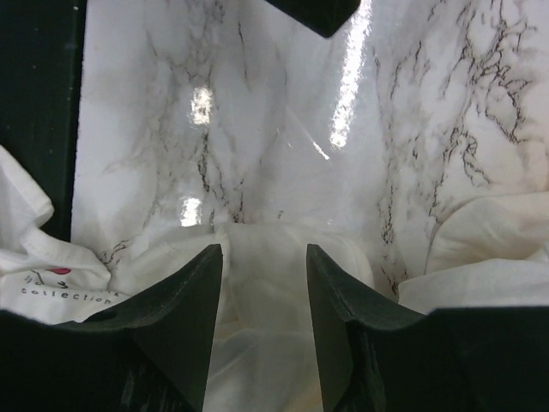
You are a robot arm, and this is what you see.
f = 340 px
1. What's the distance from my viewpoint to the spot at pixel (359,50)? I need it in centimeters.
roughly 16.5 cm
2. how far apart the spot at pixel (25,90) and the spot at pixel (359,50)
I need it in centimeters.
roughly 17.1 cm
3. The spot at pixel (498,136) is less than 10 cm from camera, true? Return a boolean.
false
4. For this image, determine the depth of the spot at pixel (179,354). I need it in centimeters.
roughly 8.6 cm
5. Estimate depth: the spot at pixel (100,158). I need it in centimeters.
roughly 17.7 cm
